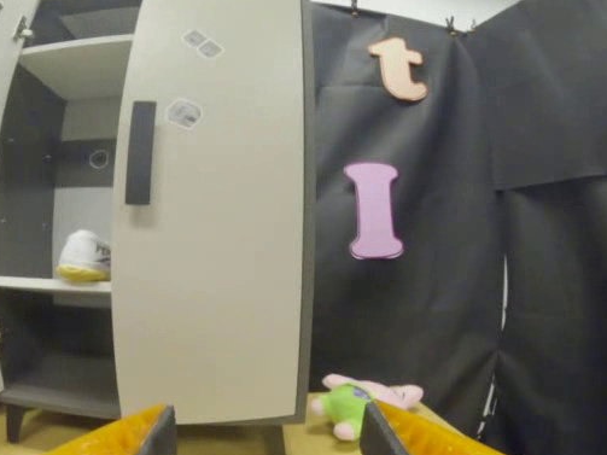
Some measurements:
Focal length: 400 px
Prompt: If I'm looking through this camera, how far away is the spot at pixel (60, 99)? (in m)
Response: 0.723

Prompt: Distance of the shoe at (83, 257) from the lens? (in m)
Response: 0.486

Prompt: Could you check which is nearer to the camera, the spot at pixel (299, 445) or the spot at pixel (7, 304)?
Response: spot at pixel (7, 304)

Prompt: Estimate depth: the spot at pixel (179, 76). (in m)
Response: 0.495

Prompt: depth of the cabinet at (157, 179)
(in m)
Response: 0.478

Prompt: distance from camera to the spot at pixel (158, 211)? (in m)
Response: 0.475

